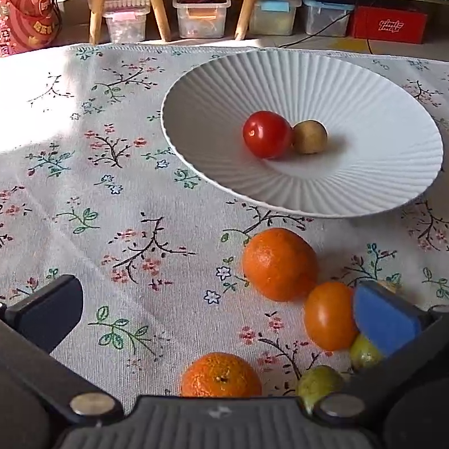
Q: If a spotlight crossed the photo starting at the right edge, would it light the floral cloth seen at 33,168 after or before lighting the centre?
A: after
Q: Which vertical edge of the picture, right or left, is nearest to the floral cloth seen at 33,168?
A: left
